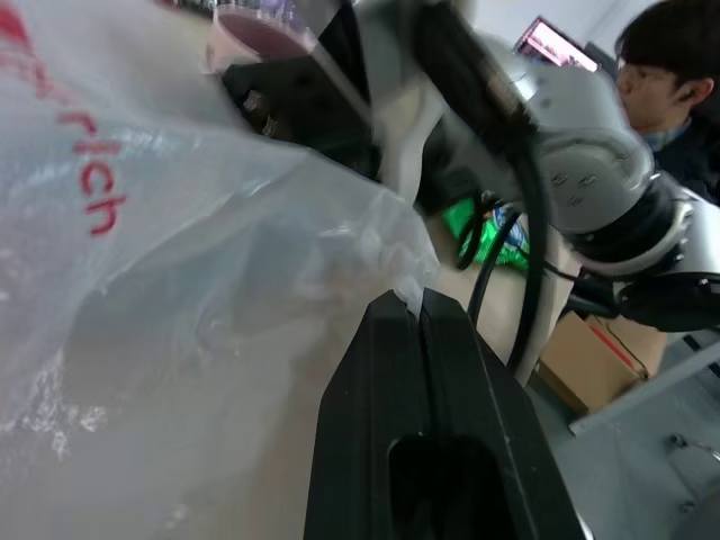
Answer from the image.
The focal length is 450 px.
Judging by eye, the surface at x=334, y=392 is 68 millimetres from the camera.
Depth-wise, the surface at x=683, y=98 exceeds the surface at x=646, y=224 by 632 millimetres.
Checking the surface at x=287, y=38 against the surface at x=417, y=241, the farther from the camera turns out to be the surface at x=287, y=38.
Judging by eye, the surface at x=457, y=348 is 71 millimetres from the camera.
In camera coordinates, the surface at x=380, y=253 has a depth of 107 millimetres.
The estimated distance from the surface at x=646, y=224 to the surface at x=334, y=392 is 241 millimetres.
